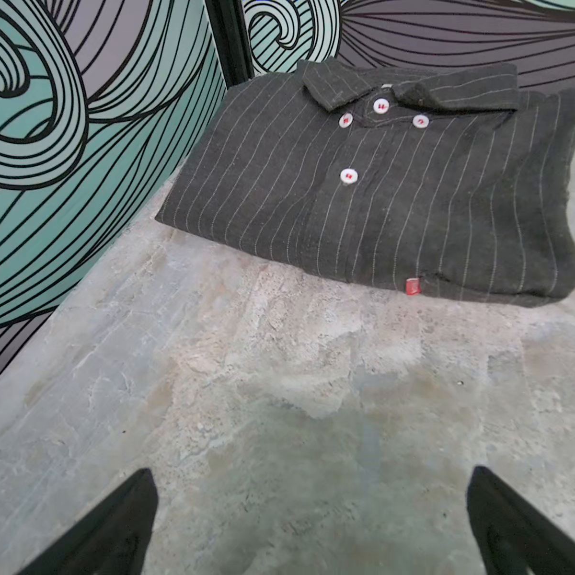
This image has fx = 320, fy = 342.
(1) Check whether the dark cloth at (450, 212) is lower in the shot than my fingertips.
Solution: No.
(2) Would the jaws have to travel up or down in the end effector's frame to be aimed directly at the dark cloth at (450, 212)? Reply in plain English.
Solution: In gripper coordinates, the vertical direction toward the dark cloth at (450, 212) is up.
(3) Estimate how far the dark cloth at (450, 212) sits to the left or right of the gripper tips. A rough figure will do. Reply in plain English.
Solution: In the left-right direction, the dark cloth at (450, 212) is displaced from the claw by 9 centimeters to the right.
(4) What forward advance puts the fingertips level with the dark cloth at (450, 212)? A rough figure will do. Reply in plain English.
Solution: The gripper's remaining advance to be level with the dark cloth at (450, 212) is 14 centimeters.
